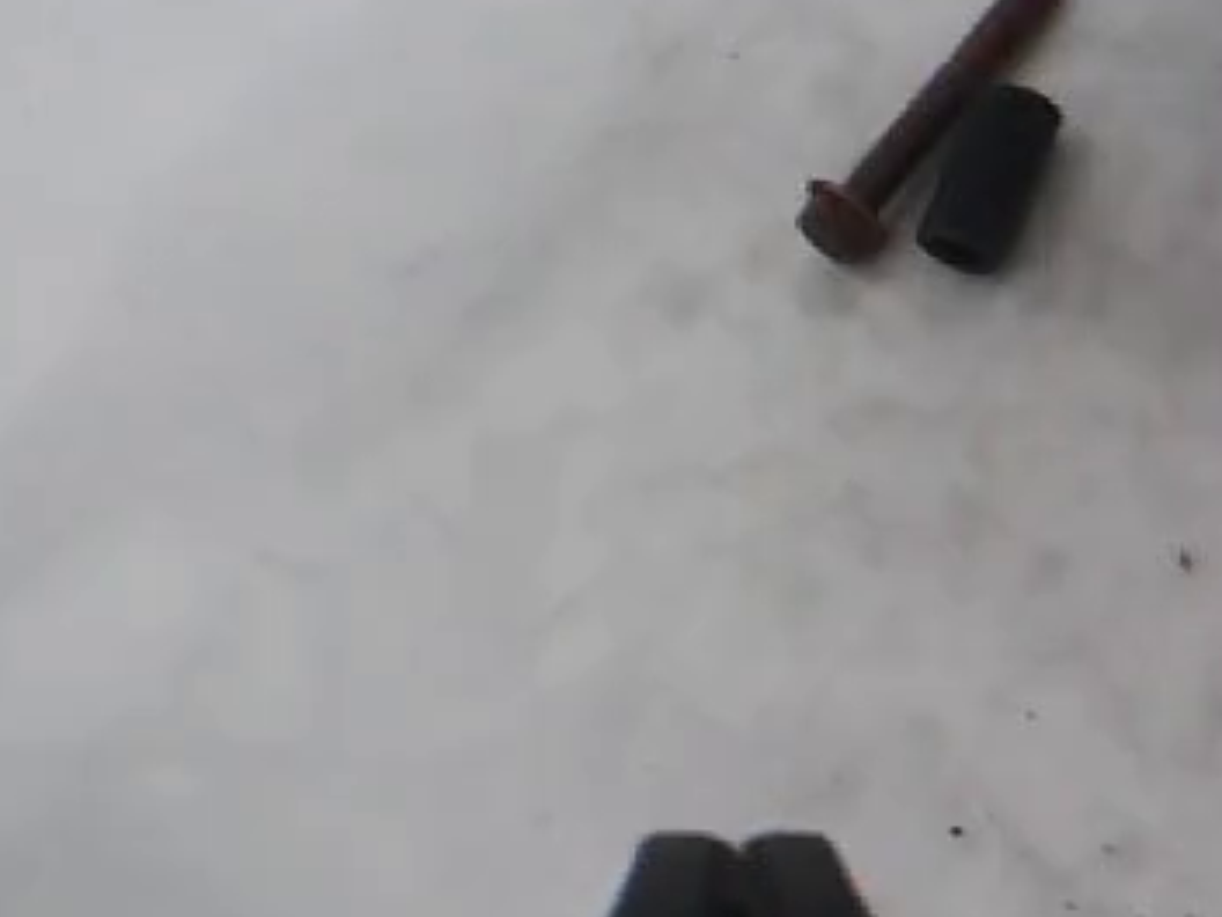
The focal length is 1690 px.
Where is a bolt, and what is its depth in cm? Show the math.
Position in the image: (845, 217)
Edge pixels: (814, 245), (1060, 0)
Span in the image = sqrt((1060 - 814)**2 + (245 - 0)**2) = 347 px
Real span ~ 7.0 cm
Depth = focal length * real span / span in the image = 1690 * 7.0 / 347 = 34.1 cm
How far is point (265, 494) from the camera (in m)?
0.391
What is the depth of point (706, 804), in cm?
31.7
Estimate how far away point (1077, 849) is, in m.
0.286
